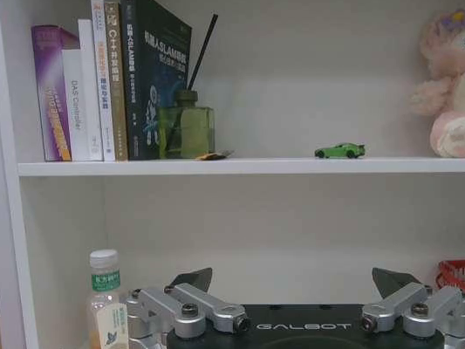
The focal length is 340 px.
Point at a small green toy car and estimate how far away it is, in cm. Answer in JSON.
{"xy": [350, 151], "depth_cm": 53.9}
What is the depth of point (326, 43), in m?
0.69
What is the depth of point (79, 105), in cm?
52.4
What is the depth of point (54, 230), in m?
0.56
